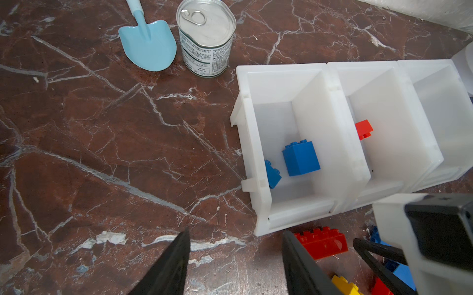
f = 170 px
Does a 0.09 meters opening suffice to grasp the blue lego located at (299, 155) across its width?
yes

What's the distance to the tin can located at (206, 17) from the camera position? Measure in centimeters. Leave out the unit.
21.9

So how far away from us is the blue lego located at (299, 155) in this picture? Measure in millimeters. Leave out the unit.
228

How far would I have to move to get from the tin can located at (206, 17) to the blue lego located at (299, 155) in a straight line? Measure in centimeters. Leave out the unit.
21.2

